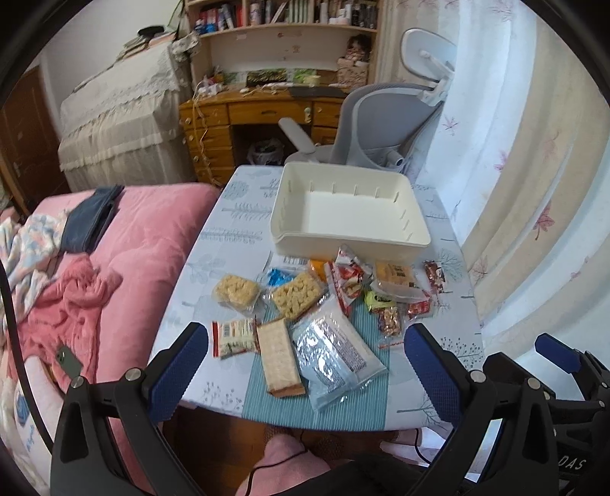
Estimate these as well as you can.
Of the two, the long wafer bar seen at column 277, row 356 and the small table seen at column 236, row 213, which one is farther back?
The small table.
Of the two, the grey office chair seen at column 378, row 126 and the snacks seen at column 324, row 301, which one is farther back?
The grey office chair.
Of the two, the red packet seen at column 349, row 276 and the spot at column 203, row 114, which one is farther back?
The spot at column 203, row 114.
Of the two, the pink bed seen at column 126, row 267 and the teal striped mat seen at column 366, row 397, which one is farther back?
The pink bed.
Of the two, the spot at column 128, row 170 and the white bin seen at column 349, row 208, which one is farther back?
The spot at column 128, row 170.
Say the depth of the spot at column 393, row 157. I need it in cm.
74.9cm.
